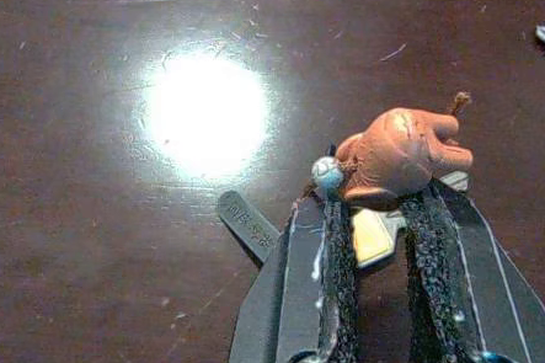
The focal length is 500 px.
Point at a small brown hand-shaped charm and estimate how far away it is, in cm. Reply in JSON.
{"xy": [407, 148], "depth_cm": 8.5}
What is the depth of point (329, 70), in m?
0.156
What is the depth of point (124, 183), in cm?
13.5
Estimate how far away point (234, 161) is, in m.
0.141
